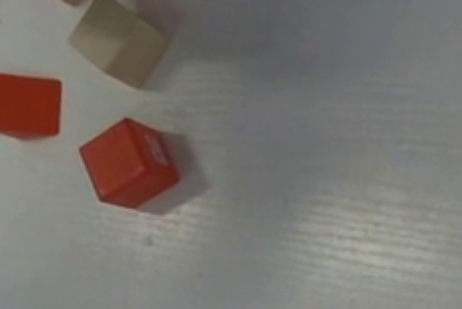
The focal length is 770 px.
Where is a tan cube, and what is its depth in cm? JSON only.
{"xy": [113, 38], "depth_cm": 35.4}
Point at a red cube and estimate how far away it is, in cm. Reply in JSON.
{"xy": [130, 170], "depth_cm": 34.3}
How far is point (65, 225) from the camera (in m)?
0.392
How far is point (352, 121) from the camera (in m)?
0.336
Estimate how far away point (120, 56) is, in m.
0.354
